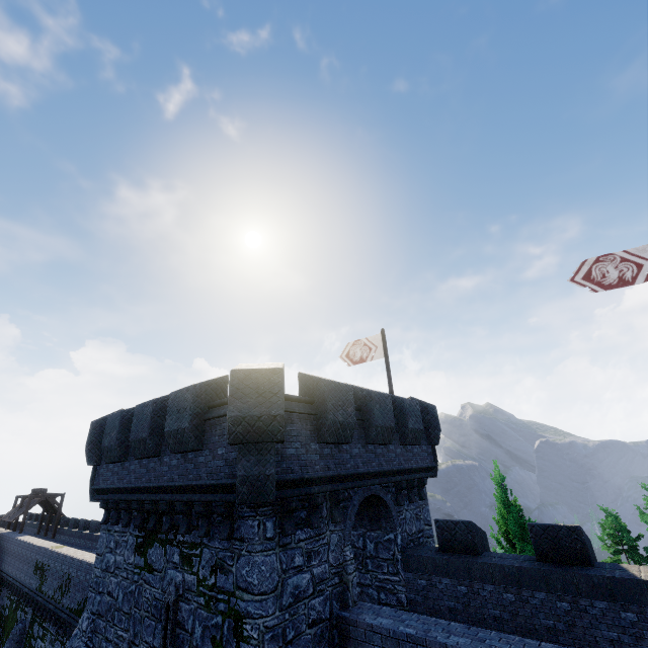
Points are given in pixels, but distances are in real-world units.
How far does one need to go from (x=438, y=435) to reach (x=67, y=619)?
23.4 metres

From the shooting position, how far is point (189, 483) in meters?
8.95

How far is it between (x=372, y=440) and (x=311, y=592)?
176 inches

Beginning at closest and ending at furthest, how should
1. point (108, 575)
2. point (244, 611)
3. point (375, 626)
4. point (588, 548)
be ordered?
1. point (244, 611)
2. point (375, 626)
3. point (588, 548)
4. point (108, 575)

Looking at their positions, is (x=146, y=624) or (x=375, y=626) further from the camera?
(x=146, y=624)

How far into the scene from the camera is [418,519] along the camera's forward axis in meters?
13.3

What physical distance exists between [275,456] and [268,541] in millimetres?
1951

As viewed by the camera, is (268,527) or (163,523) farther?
(163,523)

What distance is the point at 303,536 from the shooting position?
8.62 m

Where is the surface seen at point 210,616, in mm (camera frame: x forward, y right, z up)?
(7836, -2755, -7065)

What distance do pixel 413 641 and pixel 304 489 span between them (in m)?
4.01

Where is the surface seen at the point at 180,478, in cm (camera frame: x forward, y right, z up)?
(941, -416, -449)

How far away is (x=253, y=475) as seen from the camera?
7.67 m

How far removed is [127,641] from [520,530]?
52.2 feet

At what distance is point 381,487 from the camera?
11969 mm

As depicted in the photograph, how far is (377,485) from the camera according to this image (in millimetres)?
11766

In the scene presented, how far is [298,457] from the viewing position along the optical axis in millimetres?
8672

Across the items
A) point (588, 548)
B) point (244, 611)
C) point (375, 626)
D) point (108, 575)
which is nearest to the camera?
point (244, 611)

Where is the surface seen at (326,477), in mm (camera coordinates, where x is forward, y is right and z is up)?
(9219, 72, -4365)

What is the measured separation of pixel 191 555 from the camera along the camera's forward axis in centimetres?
889

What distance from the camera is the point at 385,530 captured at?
1202 cm

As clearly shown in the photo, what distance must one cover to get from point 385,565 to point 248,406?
864cm

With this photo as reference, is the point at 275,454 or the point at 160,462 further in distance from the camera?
the point at 160,462
